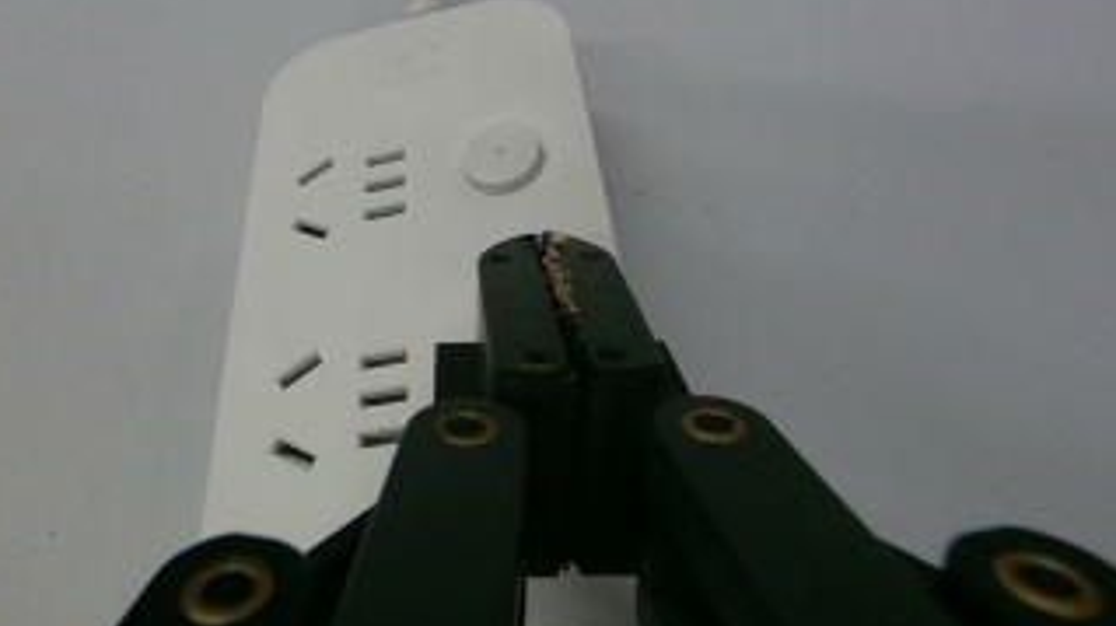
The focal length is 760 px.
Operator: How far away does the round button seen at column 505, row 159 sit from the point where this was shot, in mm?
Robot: 134
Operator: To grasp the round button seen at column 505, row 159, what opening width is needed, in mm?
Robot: 14
